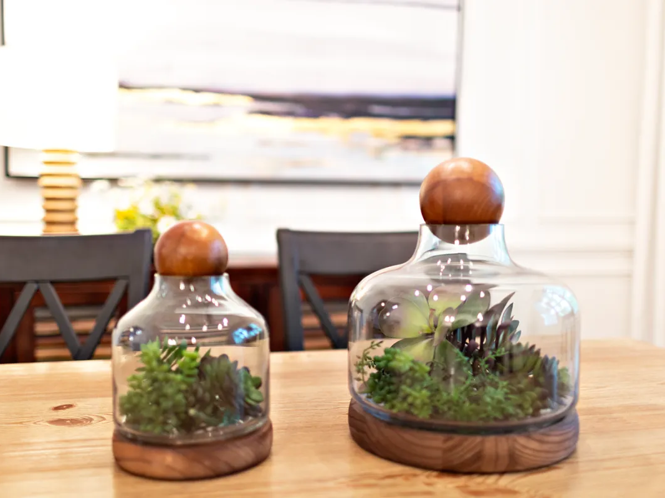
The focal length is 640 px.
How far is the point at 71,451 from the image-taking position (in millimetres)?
623

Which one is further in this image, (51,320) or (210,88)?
(210,88)

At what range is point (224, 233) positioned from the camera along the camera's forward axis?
2509 mm

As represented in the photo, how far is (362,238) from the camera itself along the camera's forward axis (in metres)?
1.40

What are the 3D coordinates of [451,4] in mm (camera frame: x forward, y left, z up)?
(2659, -495, 1019)

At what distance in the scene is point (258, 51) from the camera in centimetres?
250

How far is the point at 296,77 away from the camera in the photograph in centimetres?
254

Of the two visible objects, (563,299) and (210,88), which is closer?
(563,299)

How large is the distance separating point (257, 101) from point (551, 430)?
2.12m

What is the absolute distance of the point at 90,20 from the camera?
2.36 meters

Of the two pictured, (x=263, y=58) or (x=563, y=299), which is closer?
(x=563, y=299)

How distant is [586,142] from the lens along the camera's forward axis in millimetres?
2880

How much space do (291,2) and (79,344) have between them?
178 cm

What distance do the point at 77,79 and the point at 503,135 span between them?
5.74ft

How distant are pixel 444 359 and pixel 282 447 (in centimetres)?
19

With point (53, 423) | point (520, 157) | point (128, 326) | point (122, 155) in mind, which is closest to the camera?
point (128, 326)

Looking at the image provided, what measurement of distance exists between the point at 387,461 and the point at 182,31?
2186 mm

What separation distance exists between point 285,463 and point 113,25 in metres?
2.20

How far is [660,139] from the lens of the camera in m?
2.74

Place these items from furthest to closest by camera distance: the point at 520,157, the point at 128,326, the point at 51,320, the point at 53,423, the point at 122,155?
the point at 520,157, the point at 122,155, the point at 51,320, the point at 53,423, the point at 128,326

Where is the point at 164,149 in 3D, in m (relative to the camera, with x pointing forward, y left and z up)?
(2.43, 0.64, 0.38)

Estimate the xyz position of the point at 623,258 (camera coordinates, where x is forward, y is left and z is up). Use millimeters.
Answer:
(2909, -1322, -41)

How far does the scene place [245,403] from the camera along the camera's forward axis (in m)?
0.57
